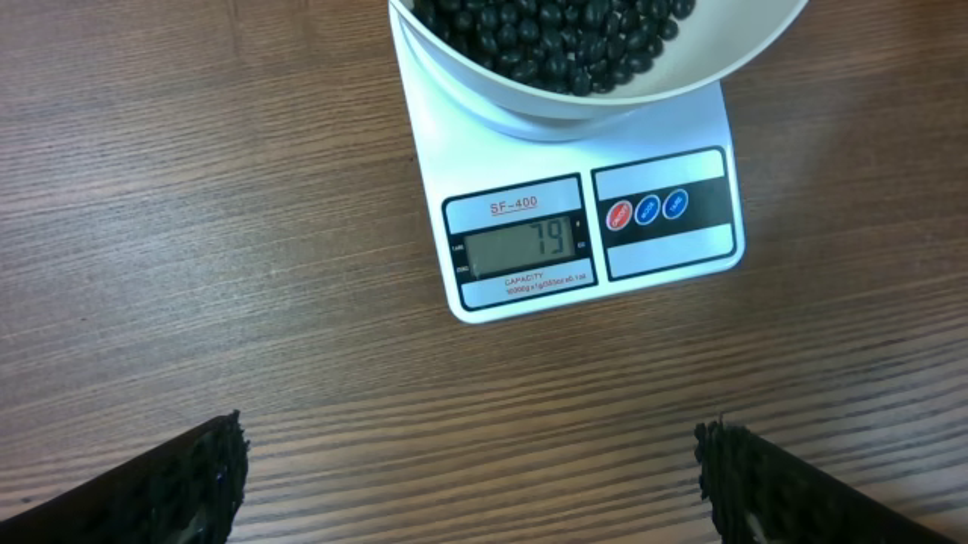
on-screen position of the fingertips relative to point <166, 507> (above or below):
above
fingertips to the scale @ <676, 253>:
7.1 inches
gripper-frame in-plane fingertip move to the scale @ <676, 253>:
3.7 inches to the right and 1.0 inches down
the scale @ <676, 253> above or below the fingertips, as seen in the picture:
above
